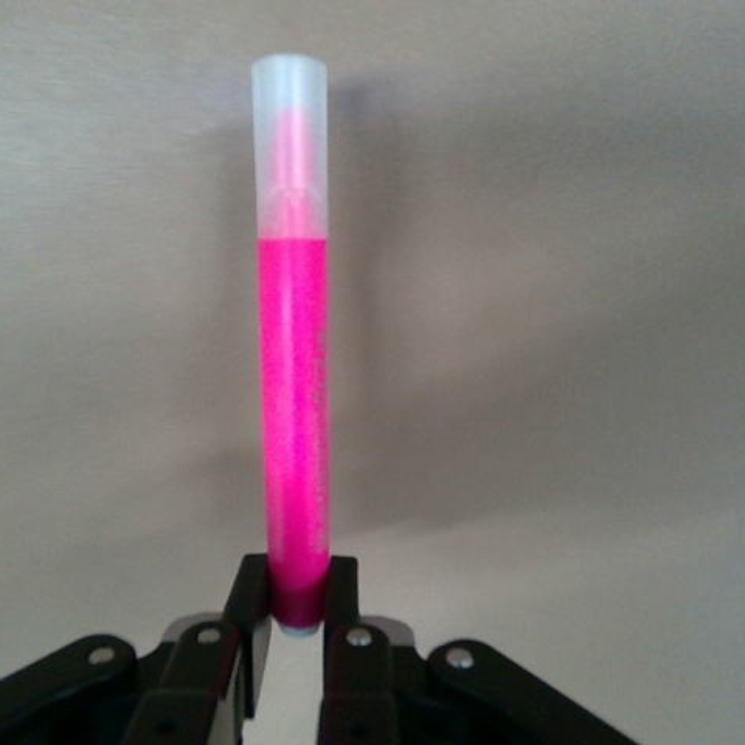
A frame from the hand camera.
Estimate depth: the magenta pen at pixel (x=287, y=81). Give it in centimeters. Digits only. 12.0
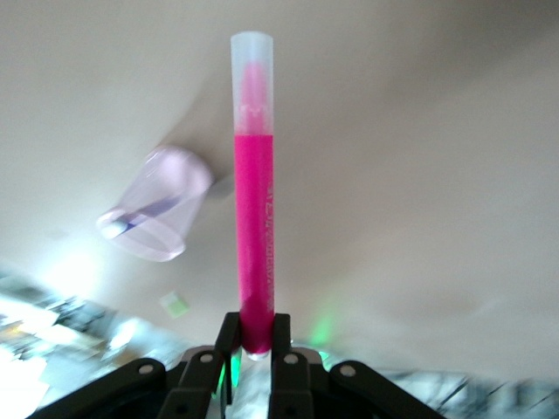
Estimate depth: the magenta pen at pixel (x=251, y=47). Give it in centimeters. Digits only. 11.8
